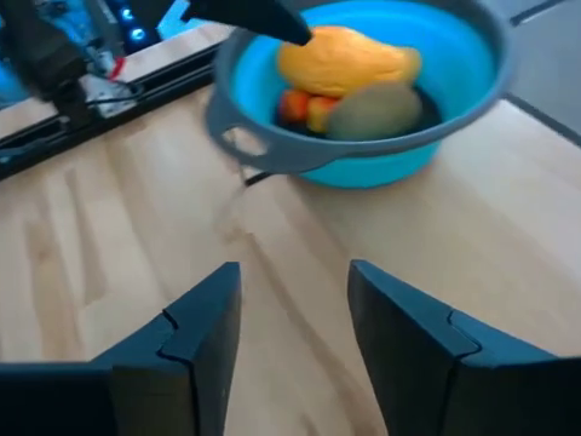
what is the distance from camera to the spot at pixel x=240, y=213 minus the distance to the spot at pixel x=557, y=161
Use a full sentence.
From the camera, the spot at pixel x=240, y=213 is more distant than the spot at pixel x=557, y=161 by 18.9 cm.

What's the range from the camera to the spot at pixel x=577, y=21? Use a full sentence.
The estimated depth of the spot at pixel x=577, y=21 from the camera is 204.9 cm.

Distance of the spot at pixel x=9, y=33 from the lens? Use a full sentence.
From the lens, the spot at pixel x=9, y=33 is about 45.4 cm away.

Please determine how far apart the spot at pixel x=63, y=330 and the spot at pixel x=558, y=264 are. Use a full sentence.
The actual distance between the spot at pixel x=63, y=330 and the spot at pixel x=558, y=264 is close to 46.1 cm.

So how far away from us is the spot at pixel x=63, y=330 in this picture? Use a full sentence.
The spot at pixel x=63, y=330 is at a depth of 42.1 cm.

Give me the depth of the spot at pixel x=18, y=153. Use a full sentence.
Seen from the camera, the spot at pixel x=18, y=153 lies at a depth of 56.3 cm.

